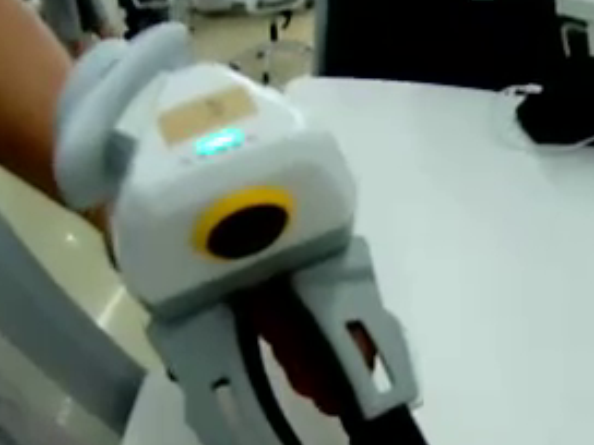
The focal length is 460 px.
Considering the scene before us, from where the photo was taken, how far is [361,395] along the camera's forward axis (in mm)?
147

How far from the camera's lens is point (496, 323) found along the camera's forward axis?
0.893 feet

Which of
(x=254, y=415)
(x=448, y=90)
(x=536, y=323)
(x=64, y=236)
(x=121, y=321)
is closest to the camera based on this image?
(x=254, y=415)

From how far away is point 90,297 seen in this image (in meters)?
1.47

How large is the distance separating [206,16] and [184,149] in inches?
192.66

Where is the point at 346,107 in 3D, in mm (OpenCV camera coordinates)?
(55, -139, 542)

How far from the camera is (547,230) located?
34.3 cm

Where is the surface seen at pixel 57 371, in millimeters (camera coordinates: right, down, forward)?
(-145, 80, 234)

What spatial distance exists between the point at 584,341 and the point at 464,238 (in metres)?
0.12

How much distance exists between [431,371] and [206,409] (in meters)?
0.15

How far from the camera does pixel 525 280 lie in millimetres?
300

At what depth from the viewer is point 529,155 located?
1.444 ft

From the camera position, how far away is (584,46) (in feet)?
5.58

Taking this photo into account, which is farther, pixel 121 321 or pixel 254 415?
pixel 121 321

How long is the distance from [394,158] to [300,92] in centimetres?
20.3

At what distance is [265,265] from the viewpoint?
142 millimetres

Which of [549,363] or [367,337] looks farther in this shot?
[549,363]

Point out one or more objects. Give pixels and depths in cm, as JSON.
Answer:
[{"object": "distant table", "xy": [592, 3], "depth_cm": 151.8}]
